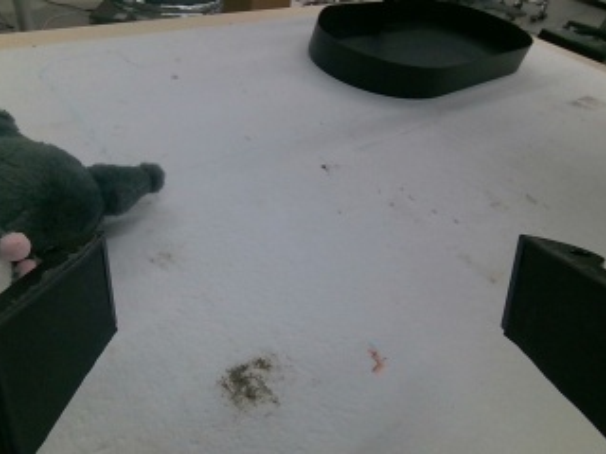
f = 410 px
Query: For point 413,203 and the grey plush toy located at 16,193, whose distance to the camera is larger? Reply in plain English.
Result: Point 413,203 is further away.
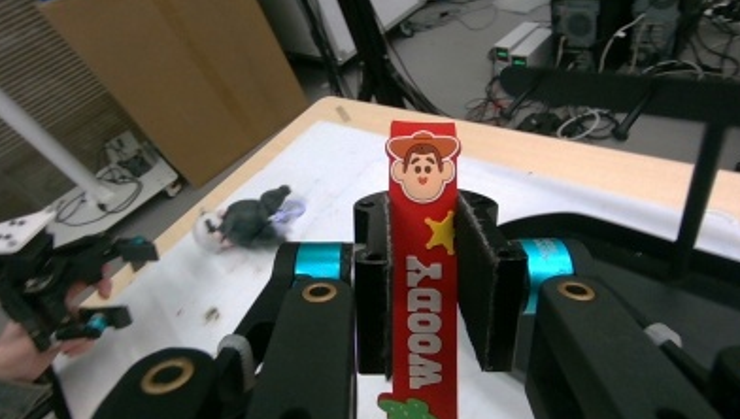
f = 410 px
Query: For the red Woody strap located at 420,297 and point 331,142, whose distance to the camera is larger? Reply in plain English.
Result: Point 331,142 is further away.
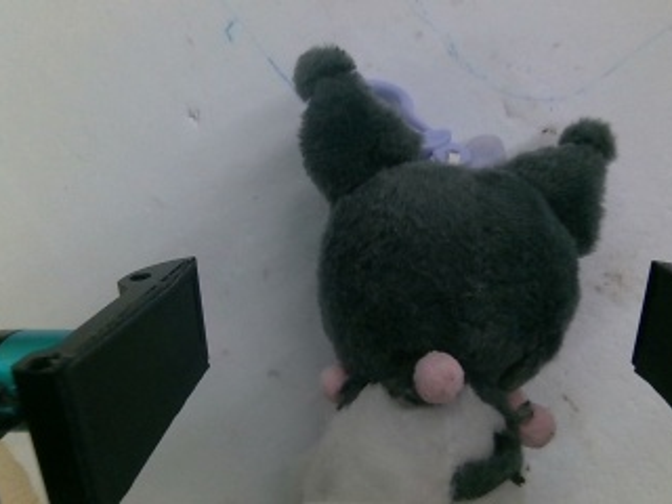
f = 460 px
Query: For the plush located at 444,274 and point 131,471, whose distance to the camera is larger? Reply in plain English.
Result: The plush located at 444,274 is further away.
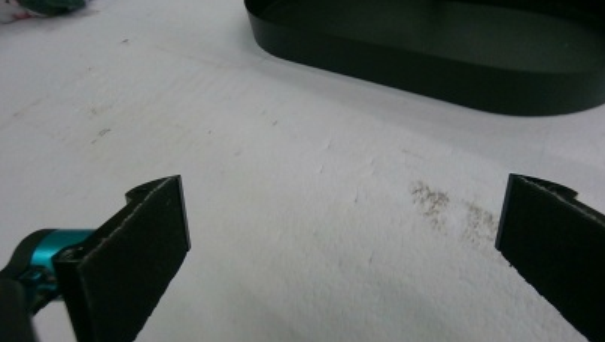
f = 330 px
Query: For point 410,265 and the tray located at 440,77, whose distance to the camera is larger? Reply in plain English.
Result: The tray located at 440,77 is further away.
